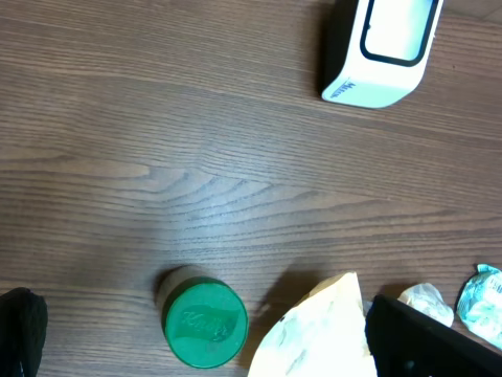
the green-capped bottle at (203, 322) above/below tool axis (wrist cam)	13.2 centimeters down
